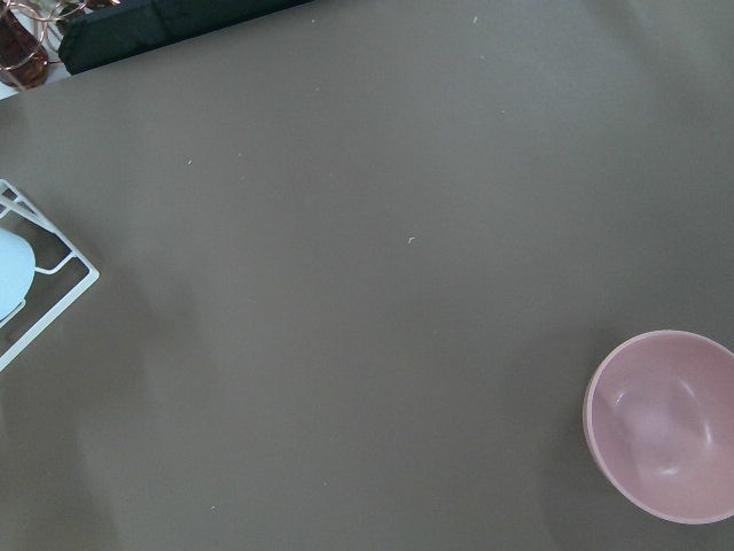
### What's the distance to the spot at pixel (x=83, y=507) from the camera position? In inches, please.
16.6 inches

### What's the distance to the spot at pixel (x=114, y=282) from the camera position? In inches, please.
18.4 inches

### What's the distance to the spot at pixel (x=415, y=241) from the camera position? In inches, please.
18.6 inches

### What's the distance to the spot at pixel (x=80, y=478) from the camera position? In inches, please.
16.8 inches

